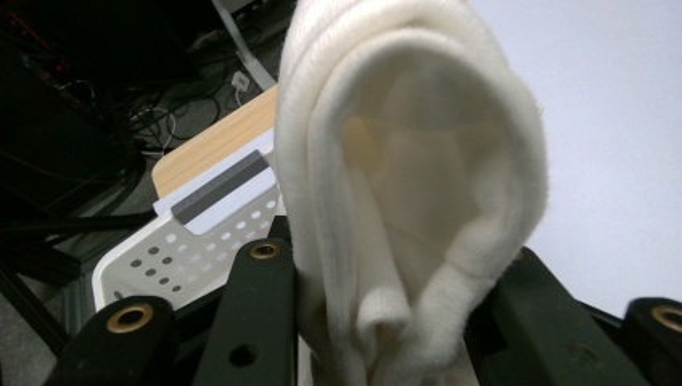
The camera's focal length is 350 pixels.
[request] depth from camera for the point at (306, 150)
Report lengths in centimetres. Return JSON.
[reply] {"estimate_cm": 6.1}
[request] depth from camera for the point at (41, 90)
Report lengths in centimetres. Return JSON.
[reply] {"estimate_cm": 110.5}
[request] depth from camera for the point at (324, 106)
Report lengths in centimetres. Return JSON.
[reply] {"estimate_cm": 5.7}
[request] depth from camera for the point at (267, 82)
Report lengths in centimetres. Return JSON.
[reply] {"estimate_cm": 147.2}
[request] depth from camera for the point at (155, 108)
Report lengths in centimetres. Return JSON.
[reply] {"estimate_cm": 163.8}
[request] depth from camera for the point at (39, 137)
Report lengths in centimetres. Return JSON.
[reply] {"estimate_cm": 114.4}
